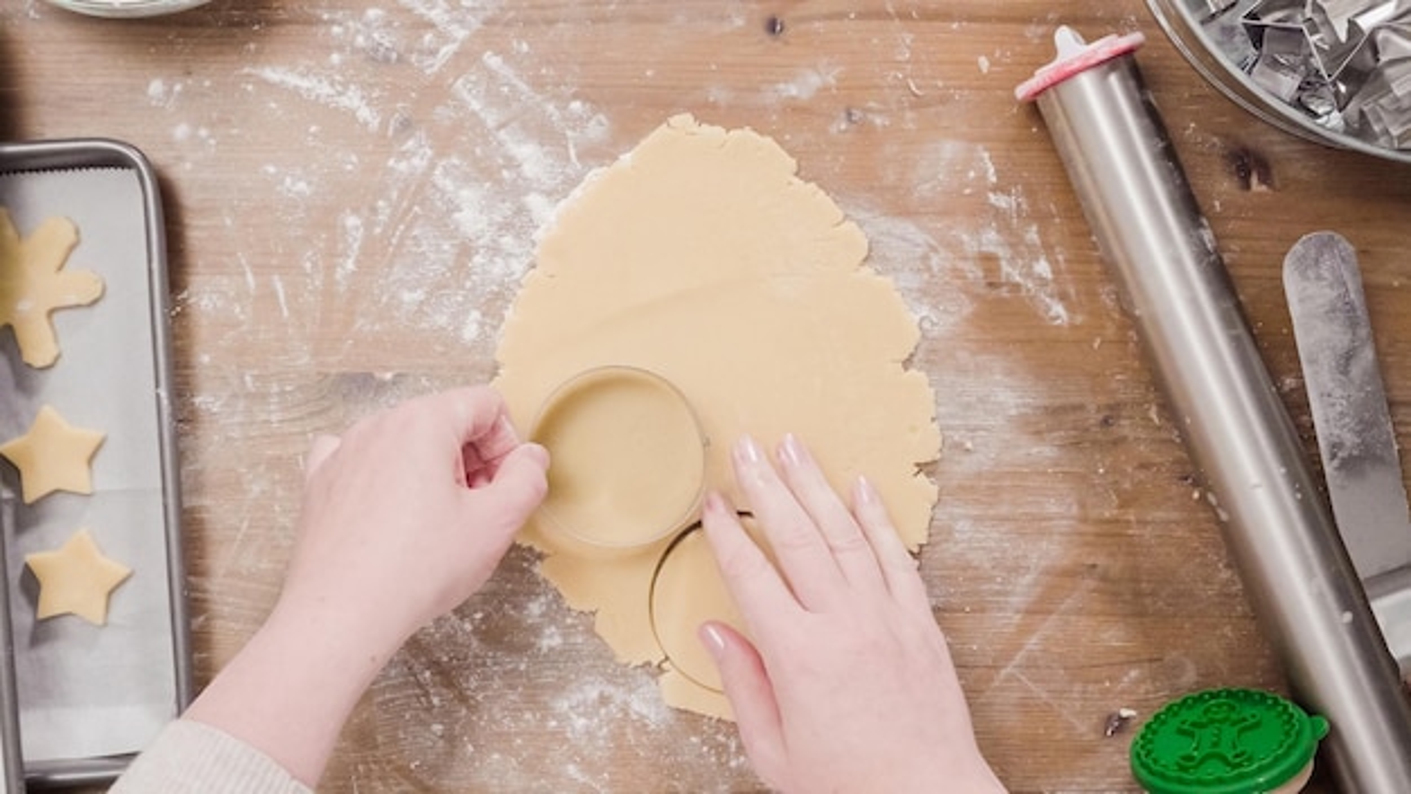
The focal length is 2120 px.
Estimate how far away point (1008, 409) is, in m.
0.989
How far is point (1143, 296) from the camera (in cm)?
96.4
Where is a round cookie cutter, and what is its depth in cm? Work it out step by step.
Location: (618, 461)
Edges: (609, 556), (627, 366)
Size in the image = sqrt((627 - 609)^2 + (556 - 366)^2) = 191 px
Real size ≈ 8.7 cm
Distance from the camera = focal length * real size / size in the image = 2120 * 8.7 / 191 = 96.6 cm
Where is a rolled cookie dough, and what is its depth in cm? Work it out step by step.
Location: (726, 346)
Edges: (713, 129), (726, 716)
Size in the image = sqrt((726 - 713)^2 + (716 - 129)^2) = 587 px
Real size ≈ 27.0 cm
Distance from the camera = focal length * real size / size in the image = 2120 * 27.0 / 587 = 97.5 cm
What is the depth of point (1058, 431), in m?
0.989
